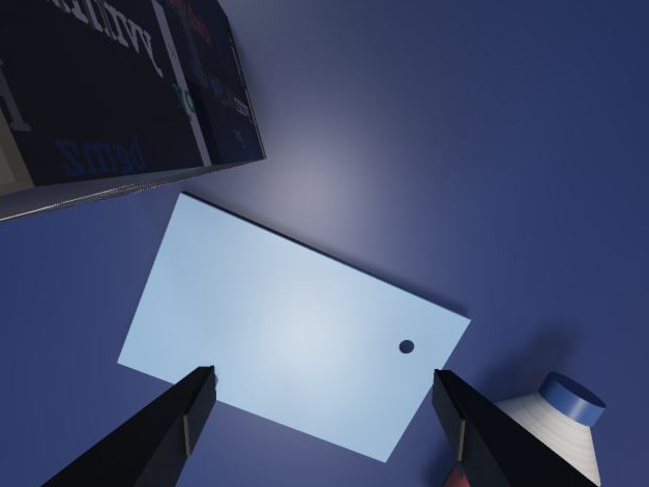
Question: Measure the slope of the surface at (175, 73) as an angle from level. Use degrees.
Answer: Approximately 90 deg.

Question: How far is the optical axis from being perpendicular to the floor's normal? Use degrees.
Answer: Approximately 76 deg.

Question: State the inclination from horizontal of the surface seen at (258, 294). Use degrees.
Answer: Approximately 0 deg.

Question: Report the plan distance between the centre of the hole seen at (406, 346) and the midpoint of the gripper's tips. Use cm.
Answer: Approximately 6.7 cm.

